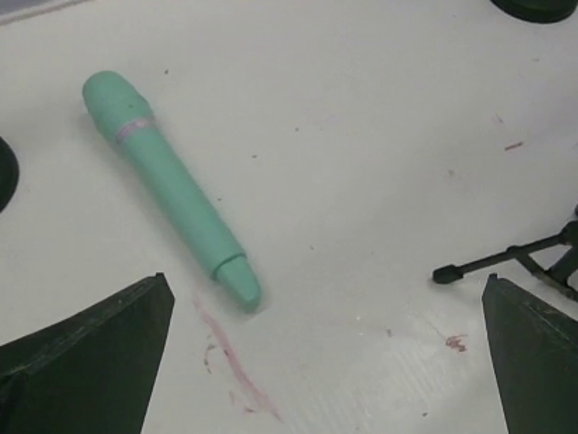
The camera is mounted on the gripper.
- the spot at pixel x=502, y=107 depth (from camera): 516 millimetres
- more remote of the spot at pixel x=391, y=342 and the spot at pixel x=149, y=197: the spot at pixel x=149, y=197
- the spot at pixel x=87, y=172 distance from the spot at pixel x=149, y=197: 58 millimetres
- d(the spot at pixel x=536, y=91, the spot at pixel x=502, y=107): 46 millimetres
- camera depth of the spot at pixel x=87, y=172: 473 millimetres
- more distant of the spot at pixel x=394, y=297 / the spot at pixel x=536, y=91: the spot at pixel x=536, y=91
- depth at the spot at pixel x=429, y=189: 467 millimetres
